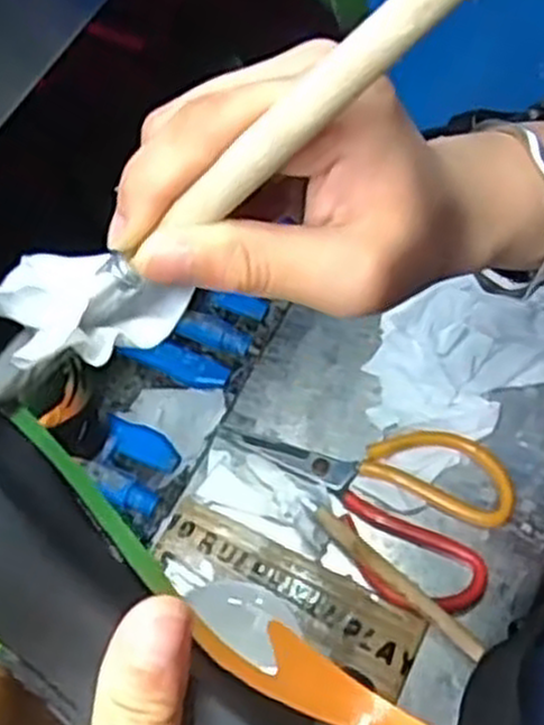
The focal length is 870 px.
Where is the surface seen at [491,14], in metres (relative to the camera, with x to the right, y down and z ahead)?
(0.138, -0.219, 0.530)

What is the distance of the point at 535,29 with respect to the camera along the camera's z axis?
52.9 centimetres

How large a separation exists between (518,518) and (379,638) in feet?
0.40

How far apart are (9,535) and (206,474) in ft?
1.41

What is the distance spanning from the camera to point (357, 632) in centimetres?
54.1

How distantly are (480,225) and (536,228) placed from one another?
0.082ft

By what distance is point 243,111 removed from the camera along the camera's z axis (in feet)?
0.65

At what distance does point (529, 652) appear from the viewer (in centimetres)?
37.3

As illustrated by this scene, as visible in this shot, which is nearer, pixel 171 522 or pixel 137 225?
pixel 137 225

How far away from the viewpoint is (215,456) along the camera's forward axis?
0.61 m

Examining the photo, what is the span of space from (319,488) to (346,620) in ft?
0.28

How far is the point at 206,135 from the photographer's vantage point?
0.655 ft

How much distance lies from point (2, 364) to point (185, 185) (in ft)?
0.26

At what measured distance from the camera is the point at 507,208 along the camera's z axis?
0.851ft

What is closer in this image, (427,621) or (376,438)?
(427,621)

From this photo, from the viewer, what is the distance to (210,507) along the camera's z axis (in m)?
0.59

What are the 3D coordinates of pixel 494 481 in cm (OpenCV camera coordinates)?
(15.0, 8.0, 58.6)

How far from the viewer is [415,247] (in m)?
0.22

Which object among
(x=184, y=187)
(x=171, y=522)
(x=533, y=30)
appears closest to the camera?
(x=184, y=187)

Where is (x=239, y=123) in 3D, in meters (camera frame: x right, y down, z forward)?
(-0.007, -0.055, 0.198)

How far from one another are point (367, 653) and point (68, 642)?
378mm

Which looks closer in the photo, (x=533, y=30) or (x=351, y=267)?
(x=351, y=267)

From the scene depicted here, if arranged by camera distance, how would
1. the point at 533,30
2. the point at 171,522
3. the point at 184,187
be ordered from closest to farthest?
the point at 184,187
the point at 533,30
the point at 171,522
